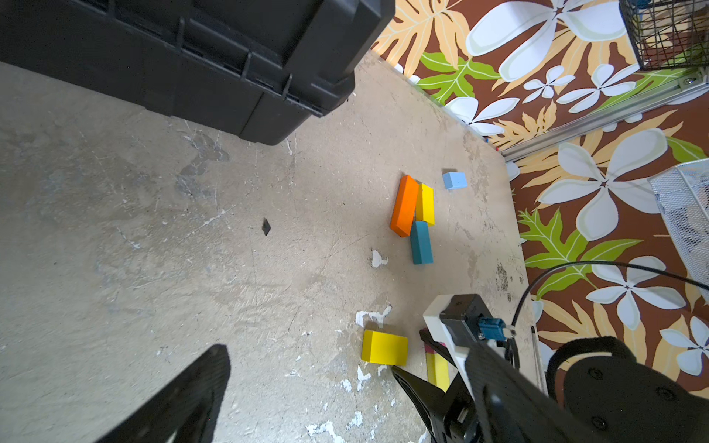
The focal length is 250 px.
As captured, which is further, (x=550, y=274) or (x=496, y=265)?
(x=550, y=274)

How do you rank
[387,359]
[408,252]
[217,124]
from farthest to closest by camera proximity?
[408,252] > [387,359] > [217,124]

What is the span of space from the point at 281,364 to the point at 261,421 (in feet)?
0.134

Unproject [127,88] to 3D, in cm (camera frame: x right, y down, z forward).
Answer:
(-15.8, -8.6, 17.5)

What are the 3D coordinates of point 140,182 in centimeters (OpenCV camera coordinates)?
(-16.0, -2.5, 18.8)

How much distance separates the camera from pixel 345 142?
1.097 ft

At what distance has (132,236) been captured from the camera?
0.587 ft

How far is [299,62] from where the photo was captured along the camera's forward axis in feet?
0.492

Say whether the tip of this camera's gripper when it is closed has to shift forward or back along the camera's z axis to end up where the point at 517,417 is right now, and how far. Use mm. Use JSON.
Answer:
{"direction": "back", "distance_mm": 23}

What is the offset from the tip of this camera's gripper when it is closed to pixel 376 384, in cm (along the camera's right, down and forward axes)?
(2.7, 12.8, 18.8)

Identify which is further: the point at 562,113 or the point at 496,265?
the point at 562,113

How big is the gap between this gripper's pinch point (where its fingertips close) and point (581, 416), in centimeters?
14.9

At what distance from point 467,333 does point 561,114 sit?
0.718 metres

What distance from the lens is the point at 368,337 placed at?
27.9 centimetres

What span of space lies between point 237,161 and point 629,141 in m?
0.867

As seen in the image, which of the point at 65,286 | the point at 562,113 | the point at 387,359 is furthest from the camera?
the point at 562,113

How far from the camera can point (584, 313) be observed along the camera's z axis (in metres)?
0.606

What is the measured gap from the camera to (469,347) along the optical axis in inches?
7.92

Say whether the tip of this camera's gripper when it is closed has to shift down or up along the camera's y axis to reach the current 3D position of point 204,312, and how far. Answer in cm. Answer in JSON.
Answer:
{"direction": "down", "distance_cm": 1.9}

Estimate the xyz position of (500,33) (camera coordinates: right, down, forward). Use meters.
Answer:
(0.264, -0.307, 0.440)

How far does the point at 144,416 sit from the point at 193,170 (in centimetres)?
19.2

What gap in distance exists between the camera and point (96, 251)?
0.543 ft

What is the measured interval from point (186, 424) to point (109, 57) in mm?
191

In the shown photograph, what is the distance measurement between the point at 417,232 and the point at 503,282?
1.066 feet

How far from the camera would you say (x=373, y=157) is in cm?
36.5

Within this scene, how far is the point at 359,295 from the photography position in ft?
0.969

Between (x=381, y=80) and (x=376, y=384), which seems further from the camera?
(x=381, y=80)
